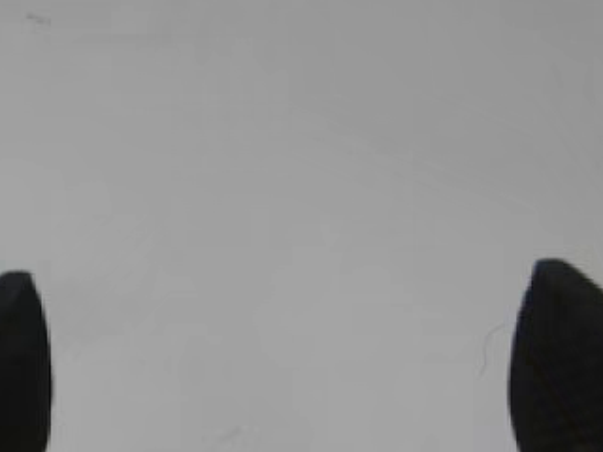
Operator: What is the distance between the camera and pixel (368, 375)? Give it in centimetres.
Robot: 33.9 cm
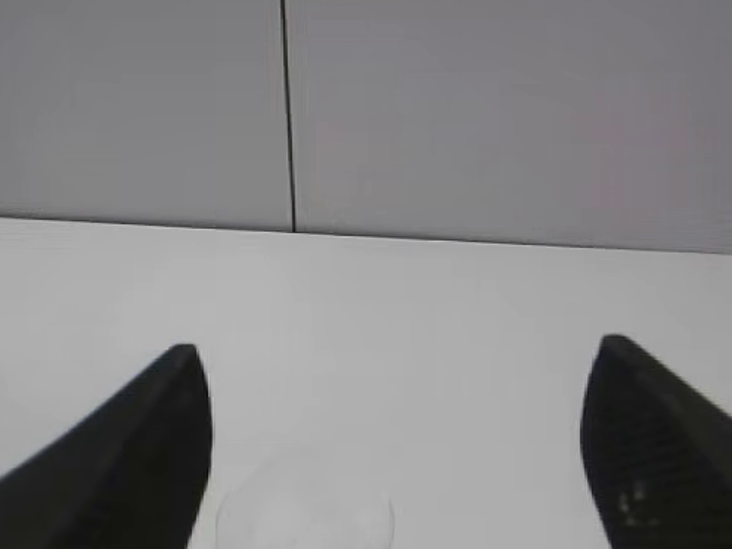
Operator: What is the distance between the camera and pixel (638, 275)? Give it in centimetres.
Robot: 53.9 cm
